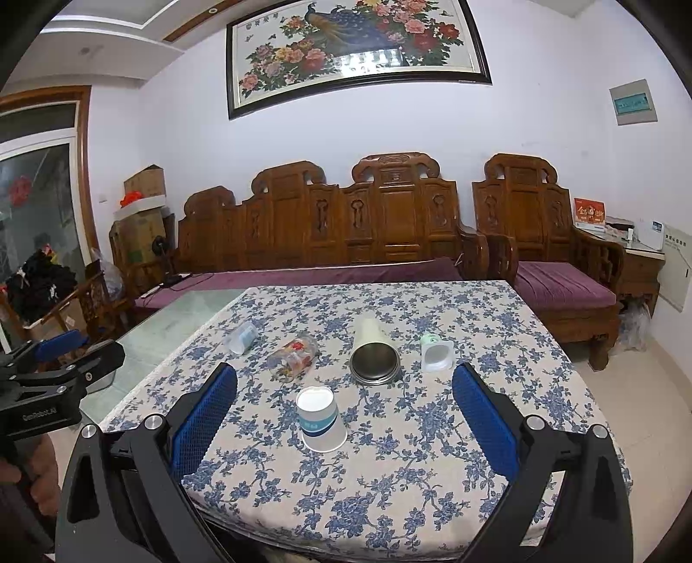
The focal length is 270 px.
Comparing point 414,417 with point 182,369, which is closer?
point 414,417

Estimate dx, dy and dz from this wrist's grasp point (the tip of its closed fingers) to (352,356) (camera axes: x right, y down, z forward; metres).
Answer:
(0.013, 0.075, 0.322)

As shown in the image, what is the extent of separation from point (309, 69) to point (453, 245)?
148.8cm

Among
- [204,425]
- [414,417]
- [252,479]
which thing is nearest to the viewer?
[204,425]

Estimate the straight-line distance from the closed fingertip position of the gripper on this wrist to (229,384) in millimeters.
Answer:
57

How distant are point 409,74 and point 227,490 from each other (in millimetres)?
1946

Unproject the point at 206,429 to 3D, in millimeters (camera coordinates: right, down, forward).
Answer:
(-51, 51, 80)

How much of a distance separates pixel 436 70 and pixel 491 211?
959 mm

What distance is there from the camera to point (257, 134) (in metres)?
1.548

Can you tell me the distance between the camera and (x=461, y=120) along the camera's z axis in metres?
1.248

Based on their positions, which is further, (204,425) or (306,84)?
(306,84)

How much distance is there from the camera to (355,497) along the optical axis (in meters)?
0.264

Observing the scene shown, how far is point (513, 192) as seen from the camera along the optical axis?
4.186 feet

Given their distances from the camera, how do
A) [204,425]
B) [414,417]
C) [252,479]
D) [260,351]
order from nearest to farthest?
[204,425] → [252,479] → [414,417] → [260,351]

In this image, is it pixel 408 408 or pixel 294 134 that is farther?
pixel 294 134

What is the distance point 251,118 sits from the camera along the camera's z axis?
150.8 centimetres

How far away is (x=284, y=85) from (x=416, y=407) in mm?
1922

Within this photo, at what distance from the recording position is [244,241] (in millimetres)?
1753

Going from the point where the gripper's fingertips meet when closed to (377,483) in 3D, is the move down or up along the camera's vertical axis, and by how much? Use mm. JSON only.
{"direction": "down", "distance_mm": 213}

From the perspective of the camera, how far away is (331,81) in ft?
4.294

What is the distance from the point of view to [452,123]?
1268 millimetres

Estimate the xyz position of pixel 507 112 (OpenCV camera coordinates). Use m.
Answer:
(1.010, -1.112, 1.141)

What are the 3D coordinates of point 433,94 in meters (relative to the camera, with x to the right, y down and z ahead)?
(0.539, -1.201, 1.224)

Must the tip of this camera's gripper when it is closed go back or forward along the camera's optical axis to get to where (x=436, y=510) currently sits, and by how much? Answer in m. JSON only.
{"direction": "forward", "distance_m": 0.097}

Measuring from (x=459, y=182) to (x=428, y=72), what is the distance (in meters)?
0.750

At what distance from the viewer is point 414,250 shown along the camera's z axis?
1486 mm

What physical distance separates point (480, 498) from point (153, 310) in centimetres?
175.8
